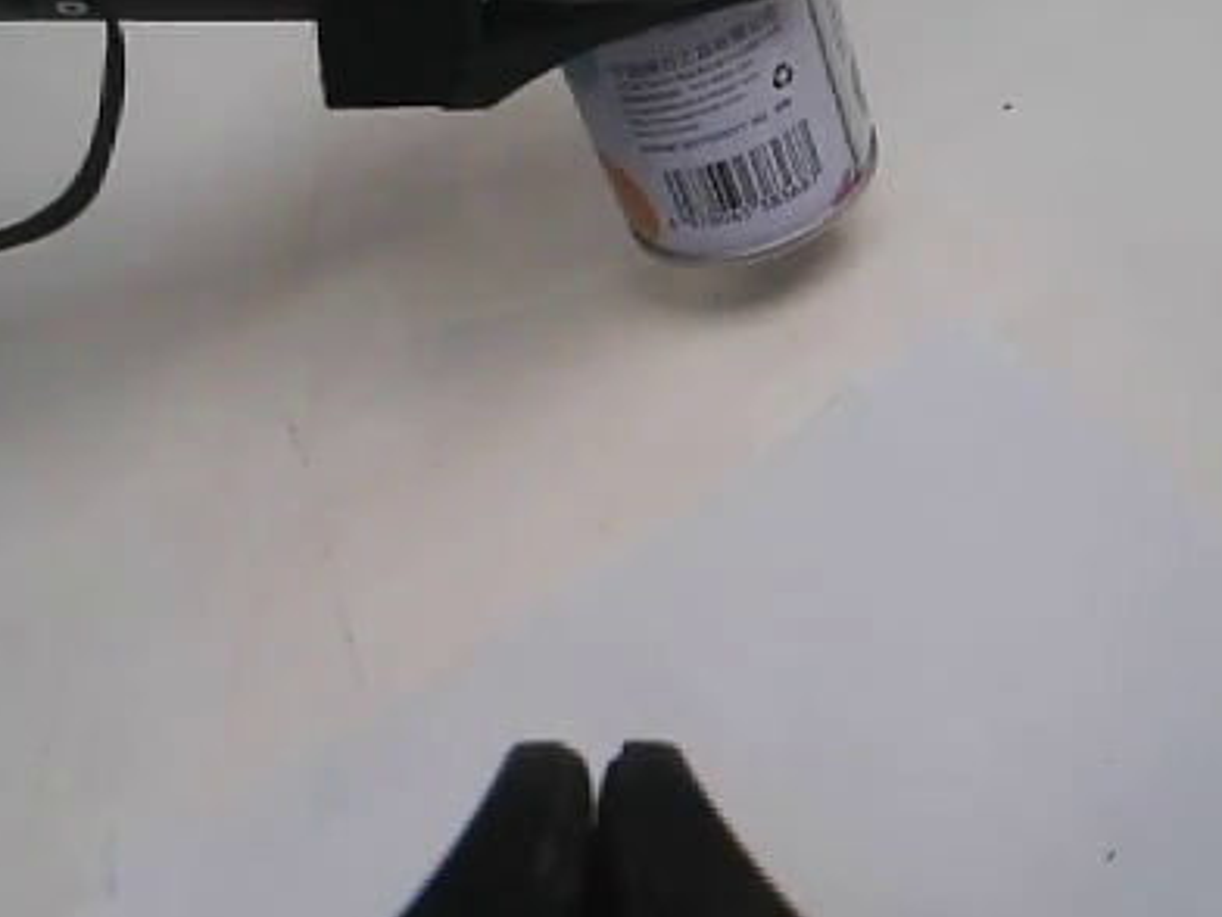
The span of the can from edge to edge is 5.9cm.
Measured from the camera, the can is 32.8cm away.
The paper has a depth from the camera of 25.0cm.
